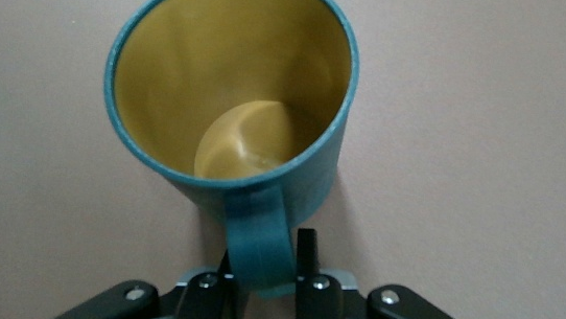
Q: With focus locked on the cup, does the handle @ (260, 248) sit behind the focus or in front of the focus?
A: In front of the focus
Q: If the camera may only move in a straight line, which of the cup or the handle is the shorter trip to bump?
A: The handle
